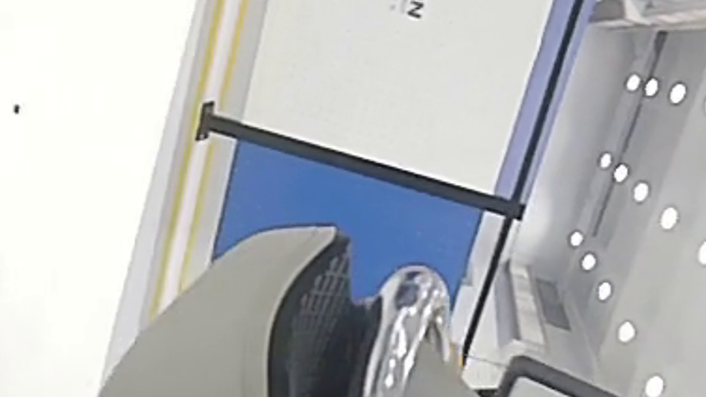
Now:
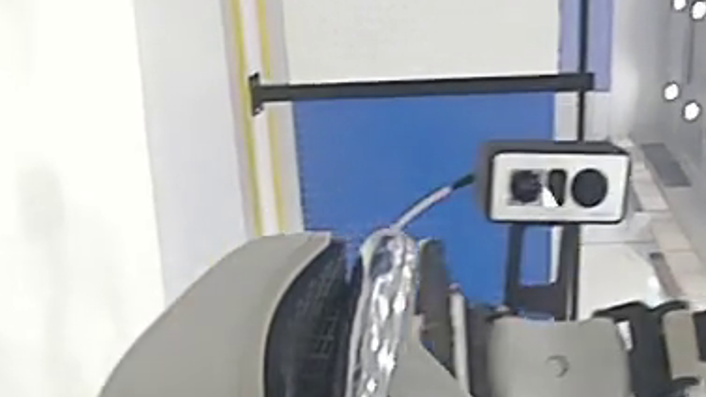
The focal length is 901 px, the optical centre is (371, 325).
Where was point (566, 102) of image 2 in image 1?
[492, 222]
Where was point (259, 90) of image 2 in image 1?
[209, 119]
